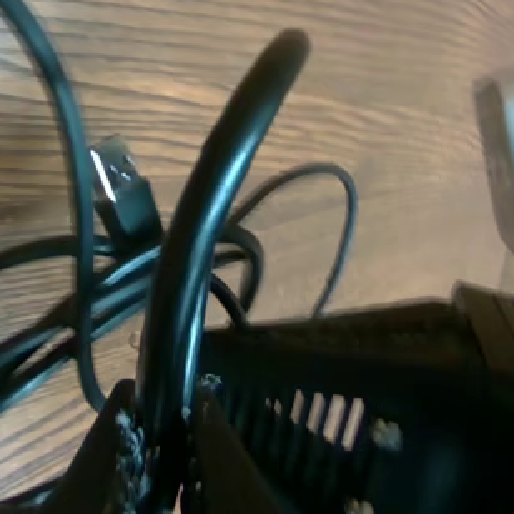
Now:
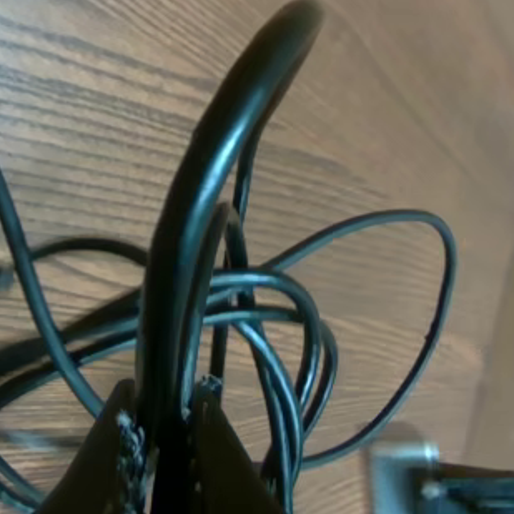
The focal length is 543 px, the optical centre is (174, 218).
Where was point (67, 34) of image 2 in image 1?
out of view
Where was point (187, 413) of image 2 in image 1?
on the gripper
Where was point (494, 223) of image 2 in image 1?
out of view
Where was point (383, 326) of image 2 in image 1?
[417, 115]
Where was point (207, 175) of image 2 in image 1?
moved
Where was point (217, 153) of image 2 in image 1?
moved
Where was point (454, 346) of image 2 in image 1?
hidden
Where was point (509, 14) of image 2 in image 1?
out of view
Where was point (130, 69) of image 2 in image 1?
out of view
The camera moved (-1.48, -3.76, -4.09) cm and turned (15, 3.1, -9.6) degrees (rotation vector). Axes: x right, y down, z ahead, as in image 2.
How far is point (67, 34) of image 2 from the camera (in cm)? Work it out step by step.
Same point in image 1: out of view, so can't triangulate
Estimated depth ≈ 24.7 cm
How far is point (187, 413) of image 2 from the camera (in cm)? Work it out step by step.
Same point in image 1: it moves with the camera, so can't triangulate
Estimated depth ≈ 8.5 cm
